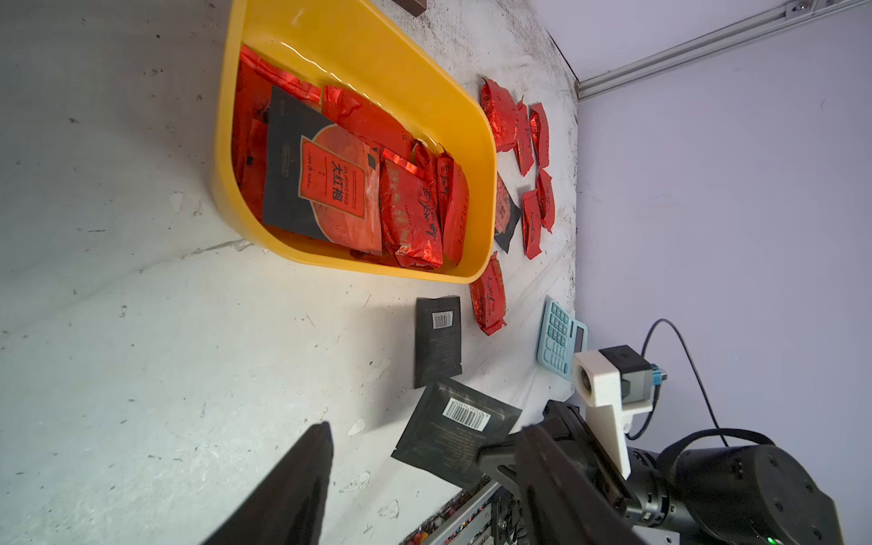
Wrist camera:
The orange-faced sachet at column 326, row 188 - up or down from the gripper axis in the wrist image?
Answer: In the wrist camera image, pointing straight at the orange-faced sachet at column 326, row 188 requires the gripper to move up.
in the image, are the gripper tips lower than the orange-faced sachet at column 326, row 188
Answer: Yes.
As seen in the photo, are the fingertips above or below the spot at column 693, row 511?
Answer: The fingertips appear above the spot at column 693, row 511 in the photo.
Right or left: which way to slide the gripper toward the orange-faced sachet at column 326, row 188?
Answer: The orange-faced sachet at column 326, row 188 is positioned to the gripper's left.
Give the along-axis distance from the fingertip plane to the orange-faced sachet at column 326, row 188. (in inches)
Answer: The remaining forward travel before the fingers are even with the orange-faced sachet at column 326, row 188 is 5.1 in.
